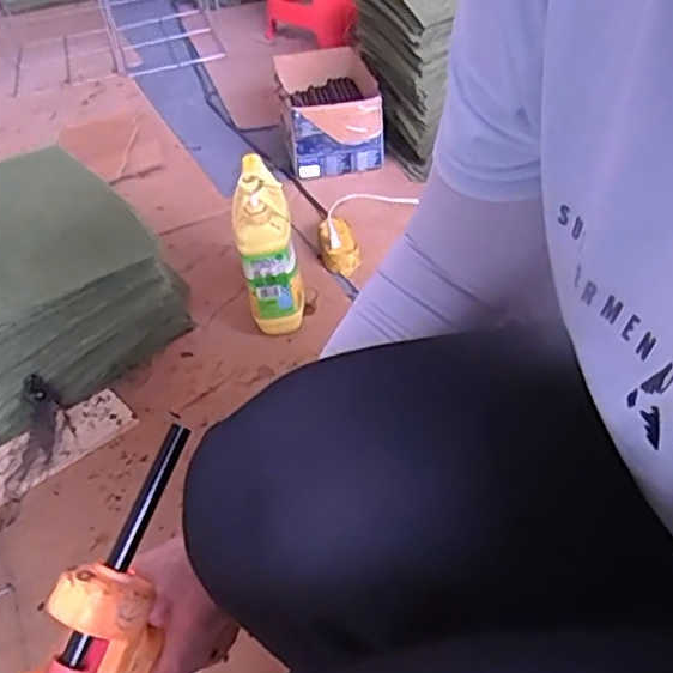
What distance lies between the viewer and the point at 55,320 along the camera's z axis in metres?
0.91

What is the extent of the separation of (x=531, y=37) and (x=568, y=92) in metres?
0.03

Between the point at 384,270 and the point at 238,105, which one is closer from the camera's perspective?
the point at 384,270

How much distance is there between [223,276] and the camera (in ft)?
3.86

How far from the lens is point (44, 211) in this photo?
0.94 meters

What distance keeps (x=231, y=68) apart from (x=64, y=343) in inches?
45.23

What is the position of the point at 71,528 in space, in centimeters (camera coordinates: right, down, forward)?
(-29.7, 21.5, 83.3)

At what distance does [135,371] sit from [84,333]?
0.314 ft

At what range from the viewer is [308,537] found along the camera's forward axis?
0.898 feet

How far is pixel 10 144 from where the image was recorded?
165.7cm

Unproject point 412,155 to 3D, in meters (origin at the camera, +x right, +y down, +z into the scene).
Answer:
(0.141, -0.337, 1.380)

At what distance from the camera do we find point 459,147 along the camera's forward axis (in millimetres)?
384

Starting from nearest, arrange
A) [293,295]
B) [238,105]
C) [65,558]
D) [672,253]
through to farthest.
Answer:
[672,253] → [65,558] → [293,295] → [238,105]

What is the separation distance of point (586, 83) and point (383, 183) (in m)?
1.11

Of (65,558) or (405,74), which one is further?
(405,74)

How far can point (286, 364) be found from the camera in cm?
101.7

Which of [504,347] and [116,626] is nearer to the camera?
[116,626]

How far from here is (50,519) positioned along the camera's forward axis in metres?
0.85

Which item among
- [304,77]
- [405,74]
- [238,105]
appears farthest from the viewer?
[238,105]

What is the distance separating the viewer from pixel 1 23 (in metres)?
2.05

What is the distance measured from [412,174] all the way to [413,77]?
18.5cm

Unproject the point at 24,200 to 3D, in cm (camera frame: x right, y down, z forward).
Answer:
(-40.8, -17.8, 96.8)

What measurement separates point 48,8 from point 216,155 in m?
1.09
